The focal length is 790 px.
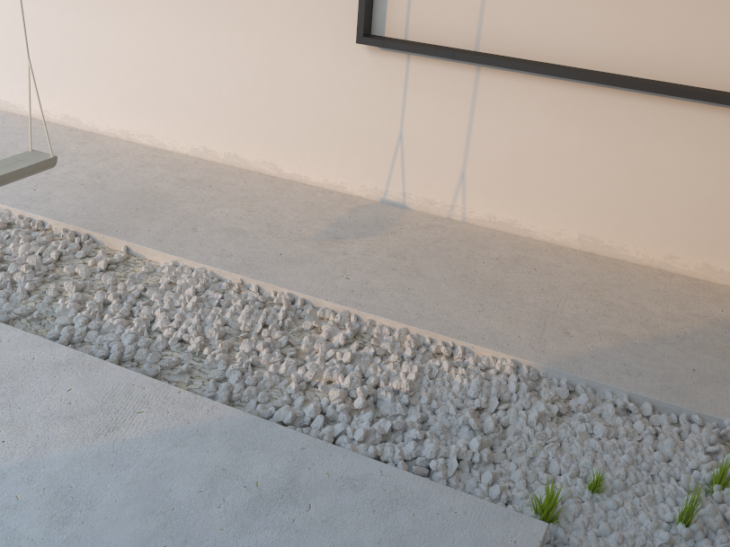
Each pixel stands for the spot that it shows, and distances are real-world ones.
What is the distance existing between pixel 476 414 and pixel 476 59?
165 centimetres

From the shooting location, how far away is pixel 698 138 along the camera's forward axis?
329cm

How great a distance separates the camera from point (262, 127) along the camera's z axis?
4.17 m

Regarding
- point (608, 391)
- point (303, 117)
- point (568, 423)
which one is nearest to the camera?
point (568, 423)

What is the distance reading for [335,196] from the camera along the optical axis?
406 cm

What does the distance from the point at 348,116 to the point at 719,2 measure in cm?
166

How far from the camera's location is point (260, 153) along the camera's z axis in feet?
13.9

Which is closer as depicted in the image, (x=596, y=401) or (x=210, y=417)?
(x=210, y=417)

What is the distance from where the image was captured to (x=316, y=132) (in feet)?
13.3

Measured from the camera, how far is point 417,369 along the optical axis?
8.74ft

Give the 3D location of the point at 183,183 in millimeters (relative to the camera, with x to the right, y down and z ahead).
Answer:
(-918, -452, 4057)

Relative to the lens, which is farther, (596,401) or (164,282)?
(164,282)

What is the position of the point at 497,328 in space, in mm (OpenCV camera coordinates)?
(493, 205, 2956)

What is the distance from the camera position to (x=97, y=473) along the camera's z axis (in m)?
1.99

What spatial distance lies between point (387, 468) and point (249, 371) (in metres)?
0.73

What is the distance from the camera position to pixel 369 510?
194cm

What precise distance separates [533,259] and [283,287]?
45.4 inches

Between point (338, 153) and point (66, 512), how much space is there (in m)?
2.54

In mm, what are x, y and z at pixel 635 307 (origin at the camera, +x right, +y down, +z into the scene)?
(1080, 138, 3192)

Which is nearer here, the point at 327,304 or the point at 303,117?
the point at 327,304

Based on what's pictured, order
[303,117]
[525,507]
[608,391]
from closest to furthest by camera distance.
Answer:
[525,507] < [608,391] < [303,117]

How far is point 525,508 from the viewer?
2.11 m

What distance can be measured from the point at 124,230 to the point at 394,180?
4.30 feet
